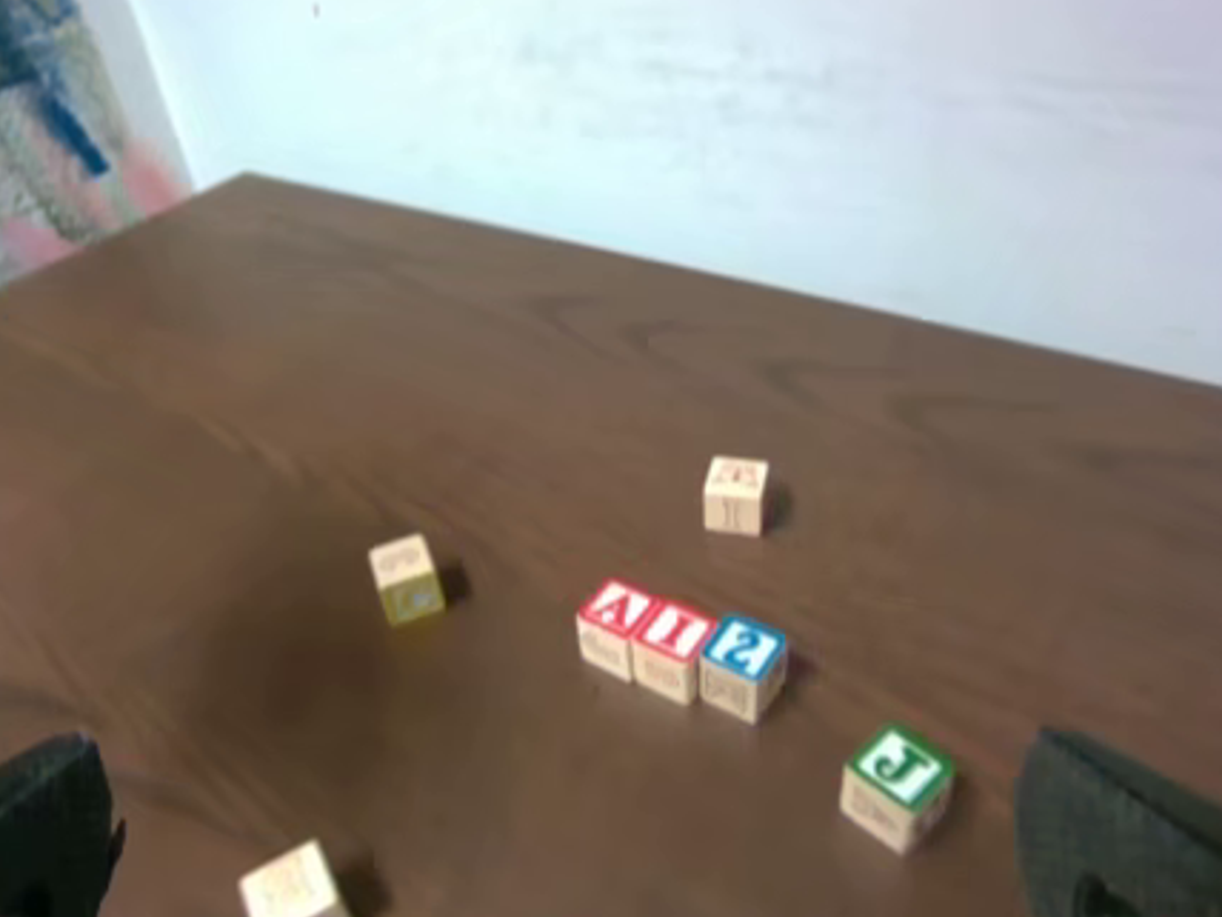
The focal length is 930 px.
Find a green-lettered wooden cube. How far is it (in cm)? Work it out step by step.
Location: (406, 584)
Edge pixels: (394, 541), (418, 614)
Size in the image = sqrt((418 - 394)**2 + (614 - 541)**2) = 77 px
Real size ~ 4.0 cm
Depth = focal length * real size / size in the image = 930 * 4.0 / 77 = 48.3 cm
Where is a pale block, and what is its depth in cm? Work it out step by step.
Location: (738, 472)
Edge pixels: (733, 532), (737, 457)
Size in the image = sqrt((737 - 733)**2 + (532 - 457)**2) = 75 px
Real size ~ 4.0 cm
Depth = focal length * real size / size in the image = 930 * 4.0 / 75 = 49.6 cm
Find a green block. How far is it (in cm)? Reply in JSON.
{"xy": [903, 767], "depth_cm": 35.4}
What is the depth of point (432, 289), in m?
0.78
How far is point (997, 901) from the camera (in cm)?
34.0
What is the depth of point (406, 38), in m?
0.87
